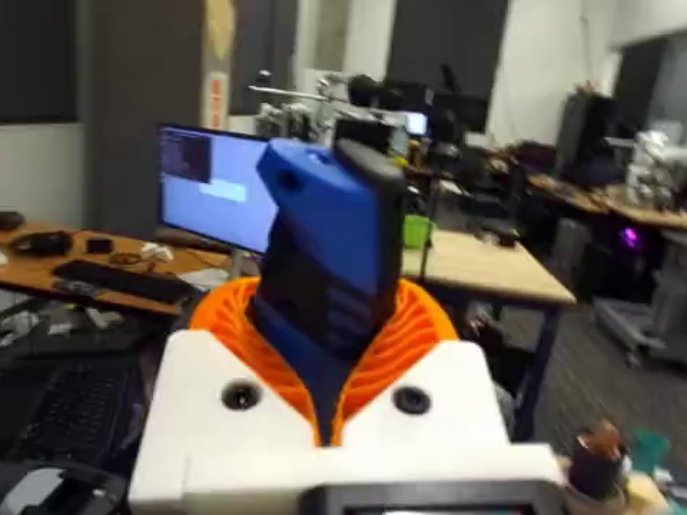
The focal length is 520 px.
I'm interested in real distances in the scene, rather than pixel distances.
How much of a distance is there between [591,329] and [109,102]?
3544mm

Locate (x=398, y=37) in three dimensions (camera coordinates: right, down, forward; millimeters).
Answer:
(706, -2857, 6805)

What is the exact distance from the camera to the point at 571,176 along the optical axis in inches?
214.18

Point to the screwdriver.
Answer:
(331, 245)

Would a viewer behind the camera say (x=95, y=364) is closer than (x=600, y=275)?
Yes

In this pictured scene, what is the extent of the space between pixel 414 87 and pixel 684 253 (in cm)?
436.7

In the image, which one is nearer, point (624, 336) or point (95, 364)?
point (95, 364)

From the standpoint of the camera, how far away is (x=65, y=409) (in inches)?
33.55

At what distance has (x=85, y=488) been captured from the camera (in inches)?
17.63

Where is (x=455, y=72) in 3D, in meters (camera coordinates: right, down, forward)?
(1.439, -2.397, 6.822)

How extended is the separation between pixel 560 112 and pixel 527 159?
0.810 m

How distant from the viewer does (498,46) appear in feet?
21.942

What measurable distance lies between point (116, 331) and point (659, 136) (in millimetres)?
4824

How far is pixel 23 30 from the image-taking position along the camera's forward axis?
8.323 feet

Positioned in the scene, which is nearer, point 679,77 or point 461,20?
point 679,77

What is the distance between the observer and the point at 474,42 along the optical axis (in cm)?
670.0

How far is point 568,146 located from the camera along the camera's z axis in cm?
576.1

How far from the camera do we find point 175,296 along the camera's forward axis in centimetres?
152.1
